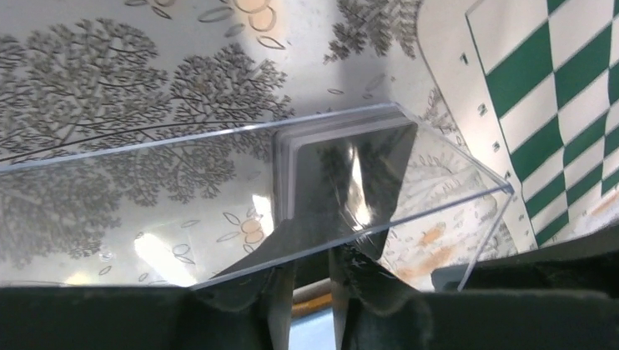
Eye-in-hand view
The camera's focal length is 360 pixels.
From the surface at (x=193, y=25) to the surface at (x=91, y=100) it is 37 mm.
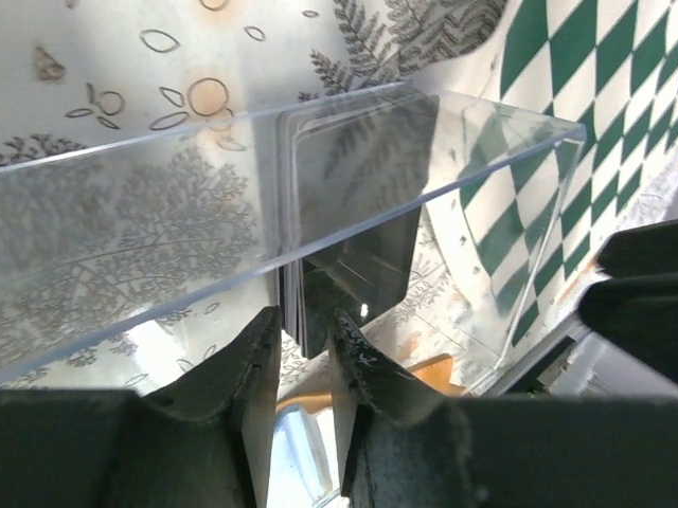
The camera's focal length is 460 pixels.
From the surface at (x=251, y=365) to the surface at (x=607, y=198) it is 374 mm.
